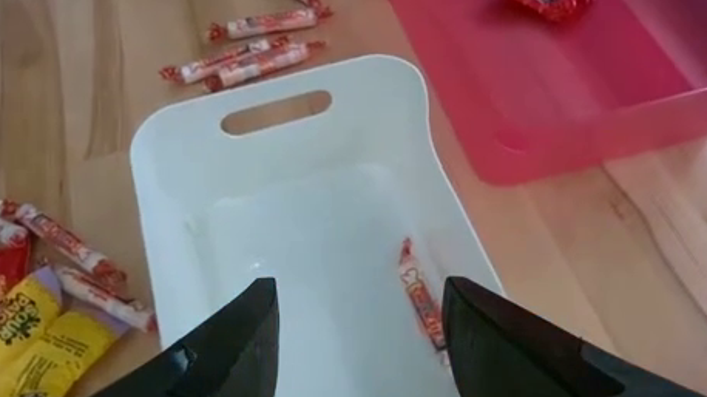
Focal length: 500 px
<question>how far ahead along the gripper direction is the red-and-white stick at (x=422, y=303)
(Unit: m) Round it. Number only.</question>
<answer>0.13</answer>
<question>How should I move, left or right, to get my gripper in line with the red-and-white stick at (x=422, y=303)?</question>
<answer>right</answer>
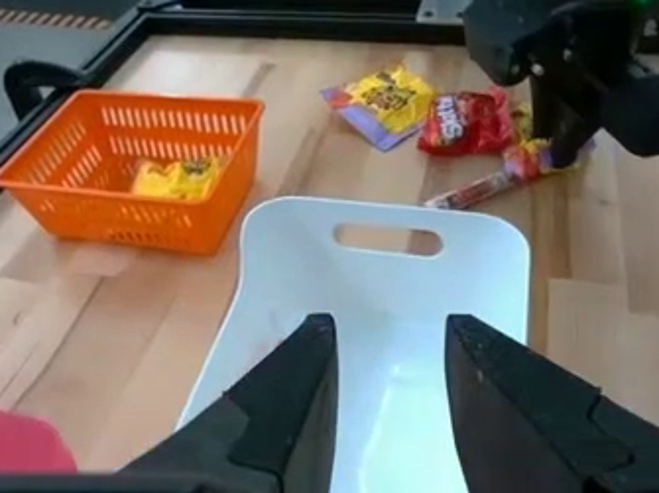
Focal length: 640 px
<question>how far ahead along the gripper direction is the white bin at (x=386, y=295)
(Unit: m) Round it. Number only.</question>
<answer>0.22</answer>
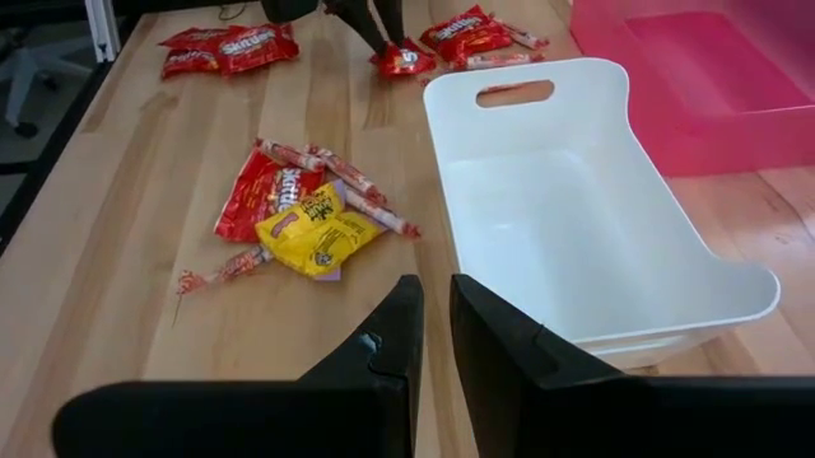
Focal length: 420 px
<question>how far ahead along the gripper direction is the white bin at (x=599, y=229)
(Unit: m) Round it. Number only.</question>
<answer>0.18</answer>
